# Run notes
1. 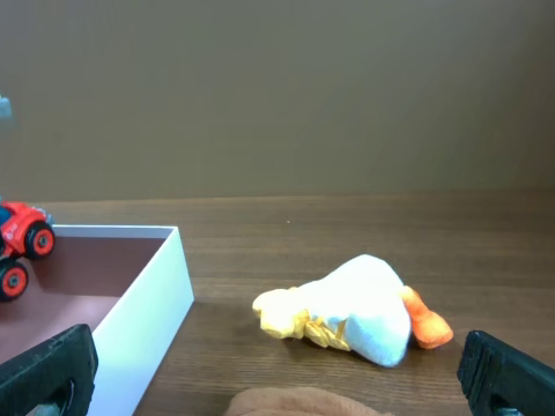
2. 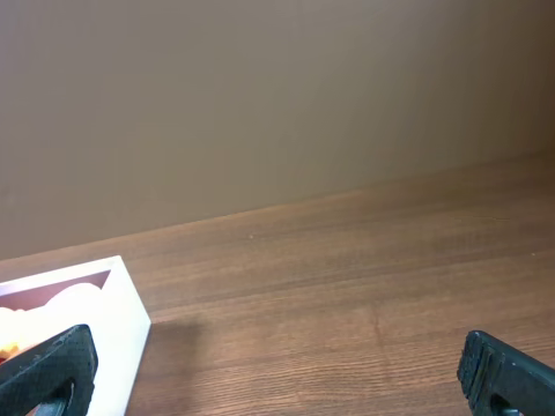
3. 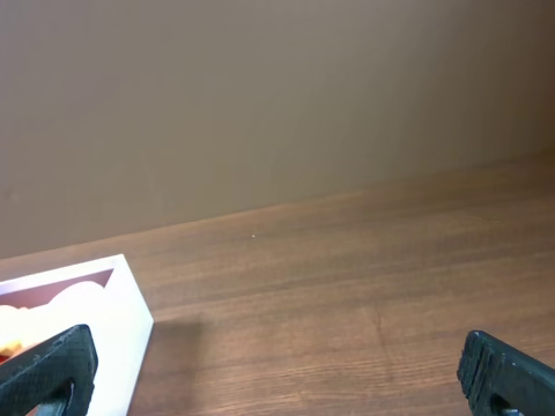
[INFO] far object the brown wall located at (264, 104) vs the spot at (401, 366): The brown wall located at (264, 104)
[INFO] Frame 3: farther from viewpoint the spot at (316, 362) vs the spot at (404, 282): The spot at (404, 282)
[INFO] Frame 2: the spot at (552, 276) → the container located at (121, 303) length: 41.5cm
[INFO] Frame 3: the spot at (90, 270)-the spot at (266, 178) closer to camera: The spot at (90, 270)
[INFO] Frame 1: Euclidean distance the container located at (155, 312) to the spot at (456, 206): 45.1cm
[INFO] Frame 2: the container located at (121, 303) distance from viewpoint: 35.5cm
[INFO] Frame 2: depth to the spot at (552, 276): 35.8cm
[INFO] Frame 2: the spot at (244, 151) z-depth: 59.5cm
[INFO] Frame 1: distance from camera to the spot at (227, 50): 53.7cm
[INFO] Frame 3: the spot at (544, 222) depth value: 43.9cm
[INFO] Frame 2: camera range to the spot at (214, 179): 61.4cm
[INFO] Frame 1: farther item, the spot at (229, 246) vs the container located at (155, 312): The spot at (229, 246)
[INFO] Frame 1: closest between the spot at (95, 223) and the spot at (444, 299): The spot at (444, 299)
